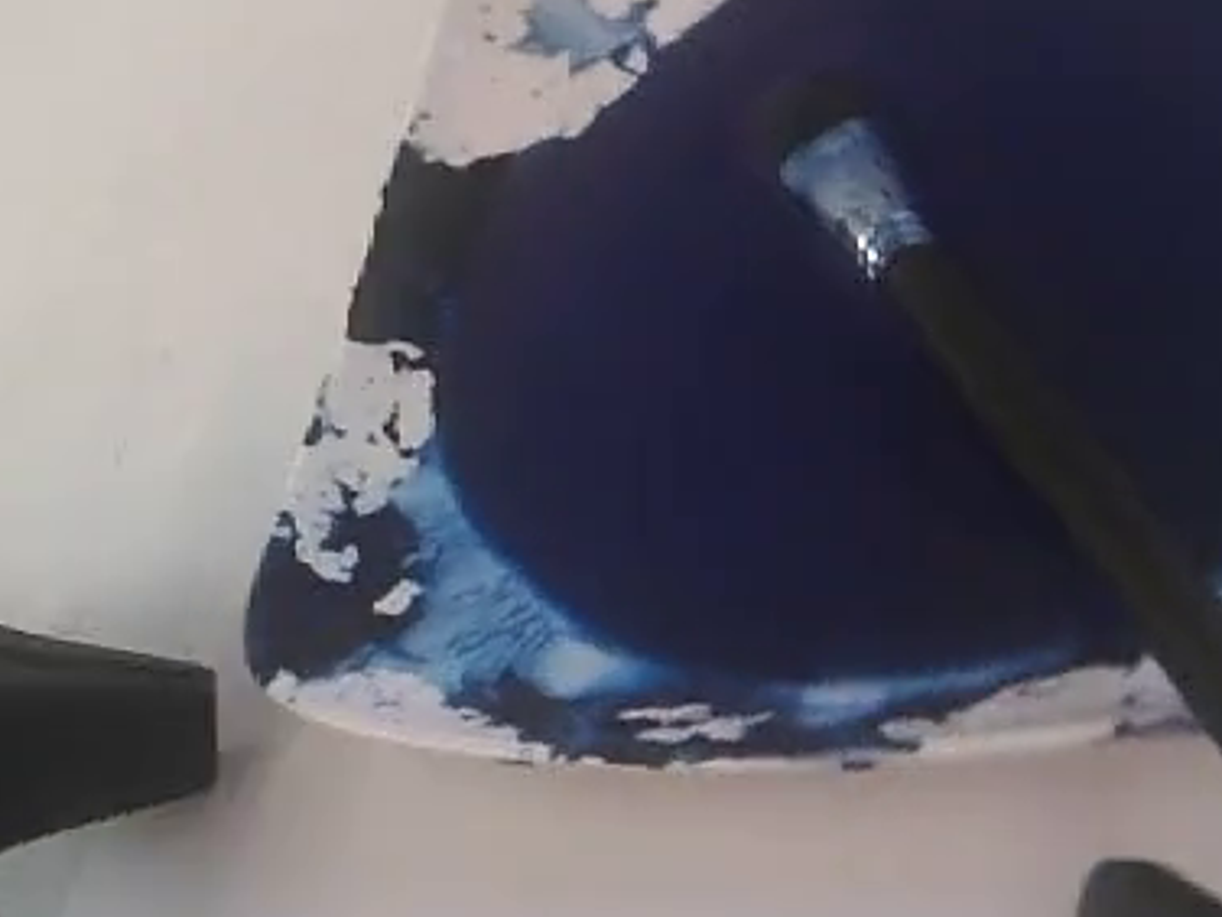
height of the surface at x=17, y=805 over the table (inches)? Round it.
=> 1 inch
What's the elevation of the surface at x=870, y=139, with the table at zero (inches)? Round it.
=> 0 inches
